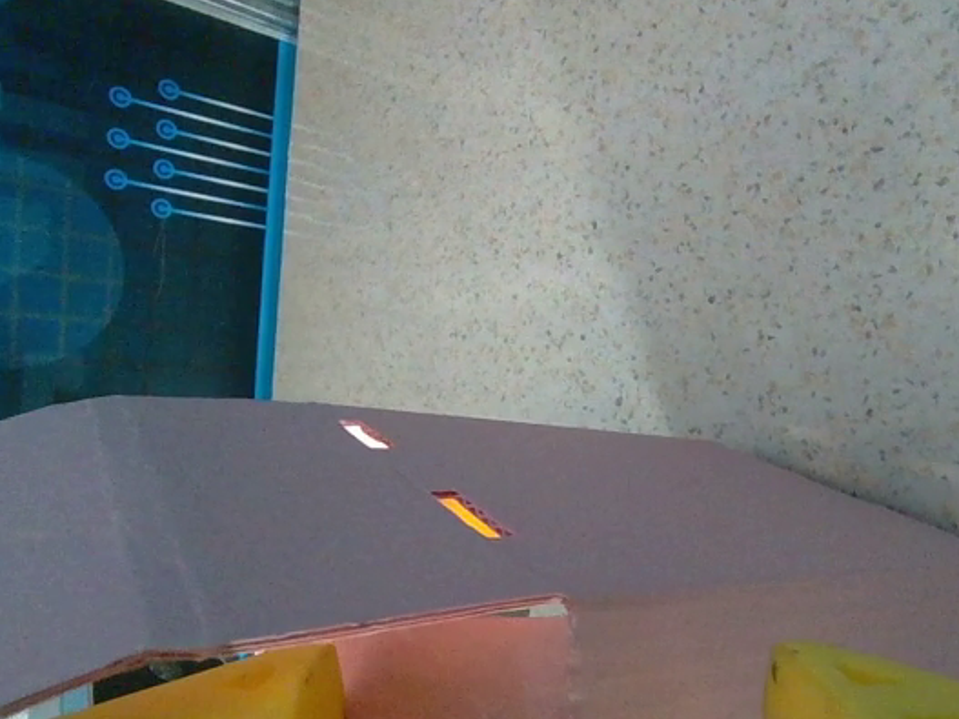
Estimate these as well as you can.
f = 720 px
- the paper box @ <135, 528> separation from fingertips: 6.0 centimeters
